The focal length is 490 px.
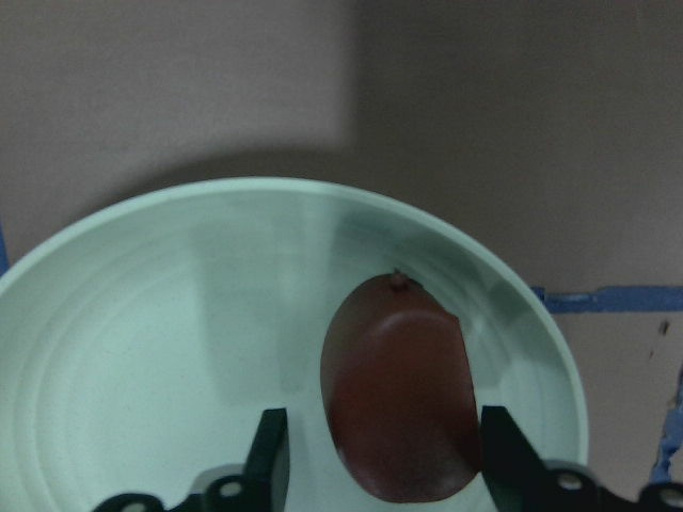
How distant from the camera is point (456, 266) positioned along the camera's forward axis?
0.142m

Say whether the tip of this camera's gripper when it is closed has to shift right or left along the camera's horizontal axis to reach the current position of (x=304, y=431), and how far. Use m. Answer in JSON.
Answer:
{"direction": "left", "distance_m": 0.026}

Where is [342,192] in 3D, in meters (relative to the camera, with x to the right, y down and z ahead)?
(-0.001, -0.016, 0.122)

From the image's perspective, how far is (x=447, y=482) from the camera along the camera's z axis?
13.5 cm

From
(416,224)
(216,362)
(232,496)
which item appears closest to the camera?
(232,496)

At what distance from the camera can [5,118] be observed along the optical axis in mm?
136

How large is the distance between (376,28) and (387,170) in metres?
0.039

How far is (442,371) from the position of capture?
12.7 centimetres

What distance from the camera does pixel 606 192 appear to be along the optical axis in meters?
0.158

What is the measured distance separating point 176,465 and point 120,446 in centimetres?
2.0

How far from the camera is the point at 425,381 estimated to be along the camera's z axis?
12.6 centimetres

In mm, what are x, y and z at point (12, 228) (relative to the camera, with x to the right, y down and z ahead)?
(-98, -9, 145)

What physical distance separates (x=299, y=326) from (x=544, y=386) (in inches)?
3.15

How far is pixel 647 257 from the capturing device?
0.546 feet

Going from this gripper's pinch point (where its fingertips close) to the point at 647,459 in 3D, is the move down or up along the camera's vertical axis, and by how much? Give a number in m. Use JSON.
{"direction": "down", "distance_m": 0.023}

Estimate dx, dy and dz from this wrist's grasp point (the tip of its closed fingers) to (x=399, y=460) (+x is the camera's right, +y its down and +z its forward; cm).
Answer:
(0.2, -0.4, -3.0)

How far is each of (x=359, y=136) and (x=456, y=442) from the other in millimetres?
90

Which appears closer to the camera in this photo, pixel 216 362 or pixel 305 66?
pixel 305 66

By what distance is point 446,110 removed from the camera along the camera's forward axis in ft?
0.476

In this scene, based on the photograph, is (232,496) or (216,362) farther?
(216,362)

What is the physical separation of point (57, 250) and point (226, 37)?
0.071 metres

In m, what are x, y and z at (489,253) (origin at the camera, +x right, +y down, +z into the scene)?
(0.038, -0.001, 0.131)

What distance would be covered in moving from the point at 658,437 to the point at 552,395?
0.073 m

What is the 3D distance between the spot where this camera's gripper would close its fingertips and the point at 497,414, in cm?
3.8

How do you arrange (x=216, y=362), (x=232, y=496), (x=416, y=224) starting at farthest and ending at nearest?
(x=216, y=362) → (x=416, y=224) → (x=232, y=496)

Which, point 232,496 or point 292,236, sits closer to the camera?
point 232,496

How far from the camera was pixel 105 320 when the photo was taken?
0.488 ft
